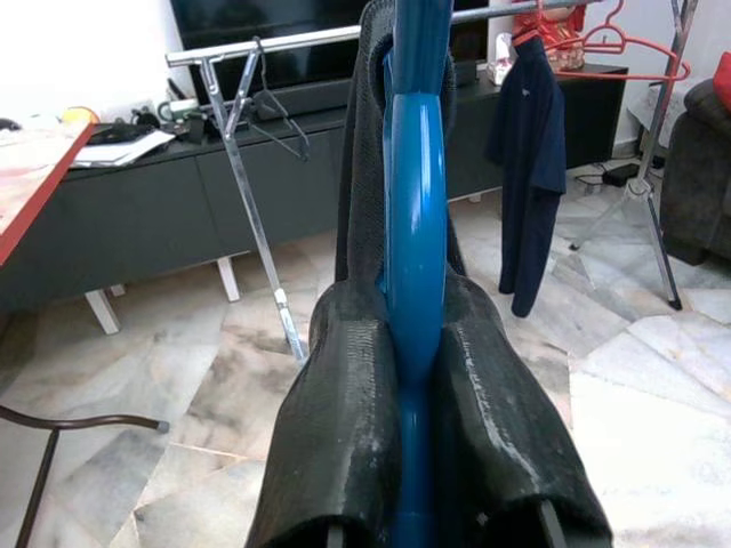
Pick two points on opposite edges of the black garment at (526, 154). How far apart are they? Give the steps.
Physical size: about 60.6 cm
Opposite edges: (526, 42), (526, 315)
Size in pixels = 315 - 42 = 273 px
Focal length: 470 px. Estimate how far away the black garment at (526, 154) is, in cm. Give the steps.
Depth = focal length * physical size / size in pixels = 470 * 60.6 / 273 = 104.3 cm
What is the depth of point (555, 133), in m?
0.894
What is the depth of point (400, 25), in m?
0.074
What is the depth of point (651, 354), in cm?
111.5
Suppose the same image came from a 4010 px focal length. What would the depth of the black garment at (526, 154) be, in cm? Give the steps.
Depth = focal length * physical size / size in pixels = 4010 * 60.6 / 273 = 890.1 cm
